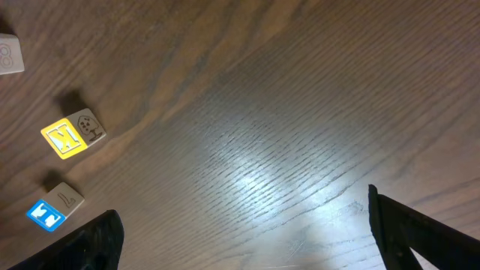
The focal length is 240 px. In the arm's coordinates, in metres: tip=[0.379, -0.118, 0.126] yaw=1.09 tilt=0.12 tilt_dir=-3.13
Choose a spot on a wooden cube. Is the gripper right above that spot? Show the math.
Wooden cube: at (12, 61)
Going straight down, the gripper lands at: (246, 124)
Offset right in the picture ~ -0.199 m
Offset up in the picture ~ 0.055 m
Picture right, in the arm's axes = (cos(yaw), sin(yaw)) = (cos(1.09), sin(1.09)) = (0.462, 0.887)
Picture up, in the arm's axes = (-sin(yaw), cos(yaw)) = (-0.887, 0.462)
Move = offset right * picture right + offset up * picture up = -0.199 * (0.462, 0.887) + 0.055 * (-0.887, 0.462) = (-0.141, -0.151) m
New position = tip + move = (0.379, -0.118) + (-0.141, -0.151) = (0.238, -0.269) m
Distance to move = sqrt((-0.141)**2 + (-0.151)**2) = 0.207 m
Lined up (within 0.02 m)? 0.207 >= 0.02, so no
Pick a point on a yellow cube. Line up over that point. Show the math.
Yellow cube: at (61, 134)
Going straight down, the gripper lands at: (246, 124)
Offset right in the picture ~ -0.156 m
Offset up in the picture ~ -0.004 m
Picture right, in the arm's axes = (cos(yaw), sin(yaw)) = (cos(1.09), sin(1.09)) = (0.462, 0.887)
Picture up, in the arm's axes = (-sin(yaw), cos(yaw)) = (-0.887, 0.462)
Move = offset right * picture right + offset up * picture up = -0.156 * (0.462, 0.887) + (-0.004) * (-0.887, 0.462) = (-0.069, -0.140) m
New position = tip + move = (0.379, -0.118) + (-0.069, -0.140) = (0.310, -0.258) m
Distance to move = sqrt((-0.069)**2 + (-0.140)**2) = 0.156 m
Already lined up (within 0.02 m)? 0.156 >= 0.02, so no
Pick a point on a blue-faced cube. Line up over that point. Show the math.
Blue-faced cube: at (54, 208)
Going straight down, the gripper lands at: (246, 124)
Offset right in the picture ~ -0.185 m
Offset up in the picture ~ -0.082 m
Picture right, in the arm's axes = (cos(yaw), sin(yaw)) = (cos(1.09), sin(1.09)) = (0.462, 0.887)
Picture up, in the arm's axes = (-sin(yaw), cos(yaw)) = (-0.887, 0.462)
Move = offset right * picture right + offset up * picture up = -0.185 * (0.462, 0.887) + (-0.082) * (-0.887, 0.462) = (-0.013, -0.202) m
New position = tip + move = (0.379, -0.118) + (-0.013, -0.202) = (0.366, -0.320) m
Distance to move = sqrt((-0.013)**2 + (-0.202)**2) = 0.202 m
Already lined up (within 0.02 m)? 0.202 >= 0.02, so no
